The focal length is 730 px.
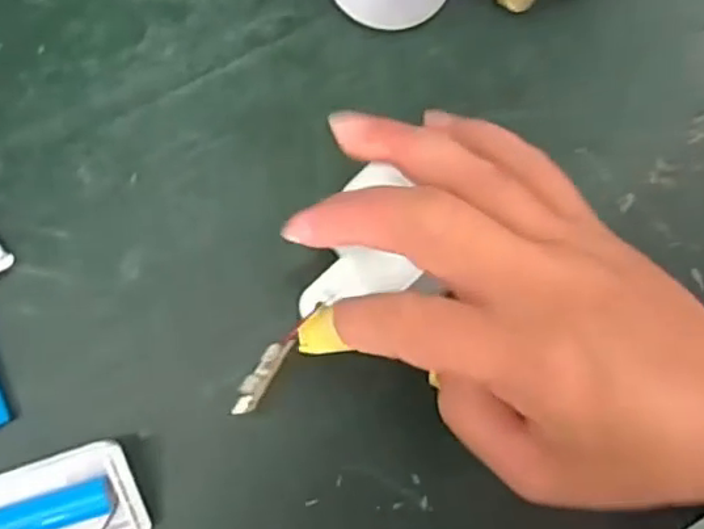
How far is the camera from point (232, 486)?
0.984ft

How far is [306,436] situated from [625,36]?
0.772ft

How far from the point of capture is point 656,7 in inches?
13.75

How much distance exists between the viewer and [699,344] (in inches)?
8.60

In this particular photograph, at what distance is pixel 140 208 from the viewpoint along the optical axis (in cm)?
31.4

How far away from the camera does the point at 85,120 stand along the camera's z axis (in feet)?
1.042

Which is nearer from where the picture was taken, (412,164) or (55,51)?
(412,164)

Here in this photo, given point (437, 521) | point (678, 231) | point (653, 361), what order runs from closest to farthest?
point (653, 361) → point (437, 521) → point (678, 231)

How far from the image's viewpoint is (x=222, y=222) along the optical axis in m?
0.316

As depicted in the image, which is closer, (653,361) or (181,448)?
(653,361)

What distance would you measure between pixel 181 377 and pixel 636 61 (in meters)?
0.251

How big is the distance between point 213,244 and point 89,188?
59 millimetres

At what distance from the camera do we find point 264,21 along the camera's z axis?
33.1 centimetres

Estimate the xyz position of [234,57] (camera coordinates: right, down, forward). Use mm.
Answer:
(-54, -93, 327)

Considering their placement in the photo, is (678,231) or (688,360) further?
(678,231)

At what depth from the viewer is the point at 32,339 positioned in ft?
0.989

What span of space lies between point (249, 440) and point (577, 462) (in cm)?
13.8

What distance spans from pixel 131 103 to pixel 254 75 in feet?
0.183

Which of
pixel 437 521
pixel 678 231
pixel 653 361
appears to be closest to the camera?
pixel 653 361

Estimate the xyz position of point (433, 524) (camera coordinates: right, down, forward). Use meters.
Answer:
(0.032, 0.106, 0.301)

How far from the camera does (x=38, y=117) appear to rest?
31.5 cm

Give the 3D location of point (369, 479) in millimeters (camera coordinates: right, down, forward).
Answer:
(6, 89, 303)

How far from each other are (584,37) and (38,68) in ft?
0.817
